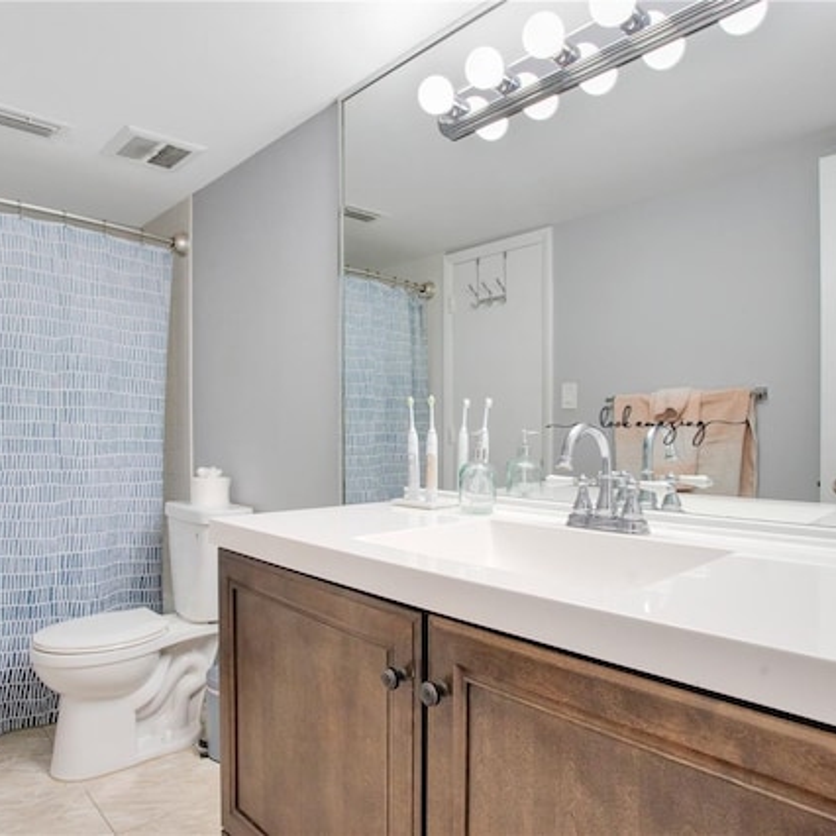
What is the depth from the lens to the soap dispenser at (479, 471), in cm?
143.1
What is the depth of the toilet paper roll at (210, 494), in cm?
232.6
